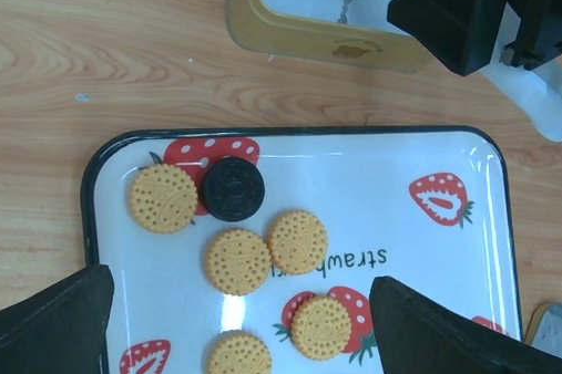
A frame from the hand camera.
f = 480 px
Prompt: If the golden cookie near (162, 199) switched sides relative to the gripper, would it end up on the camera's left?
Response: no

Prompt: Swiping the golden cookie toward the gripper: left or right, from the camera's view?
Response: right

